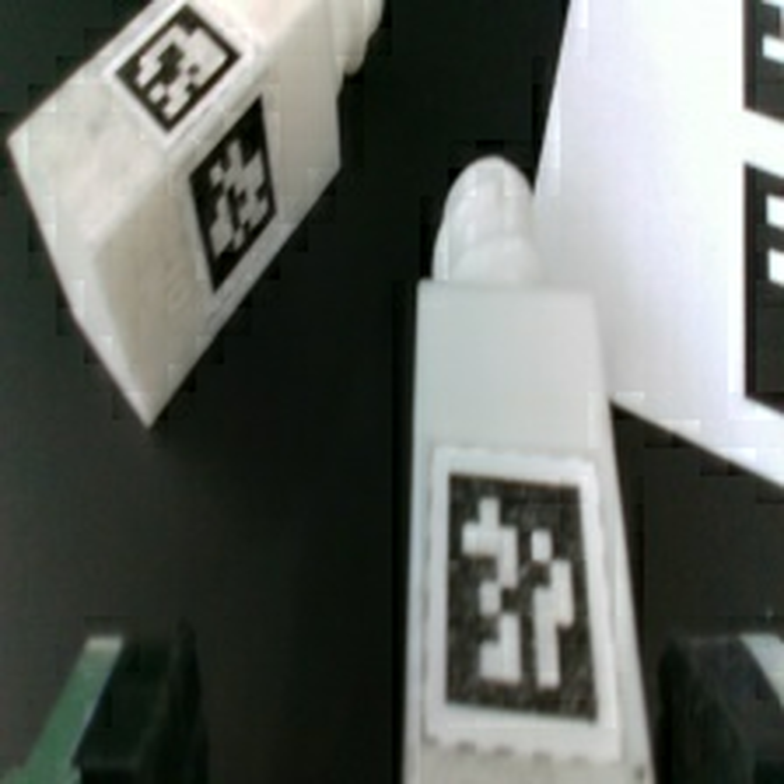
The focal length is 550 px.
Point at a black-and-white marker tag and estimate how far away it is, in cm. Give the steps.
Pixel: (519, 610)
Endpoints: (428, 603), (607, 603)
Size in the image = 607 - 428 = 179 px
Actual size: about 2.4 cm
Distance from the camera = focal length * actual size / size in the image = 550 * 2.4 / 179 = 7.4 cm
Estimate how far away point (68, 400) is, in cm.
13.0
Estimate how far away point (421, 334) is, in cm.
9.6
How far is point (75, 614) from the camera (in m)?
0.111
